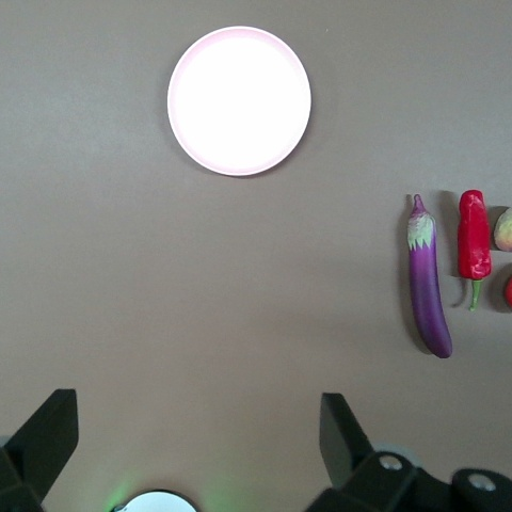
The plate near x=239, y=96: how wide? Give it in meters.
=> 0.198m.
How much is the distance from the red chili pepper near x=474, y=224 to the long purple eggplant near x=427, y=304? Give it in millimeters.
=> 130mm.
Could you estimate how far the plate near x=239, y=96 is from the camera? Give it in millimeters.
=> 584mm.
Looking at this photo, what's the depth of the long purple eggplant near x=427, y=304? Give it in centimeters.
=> 60.5cm.
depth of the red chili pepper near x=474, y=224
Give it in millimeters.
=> 579mm.
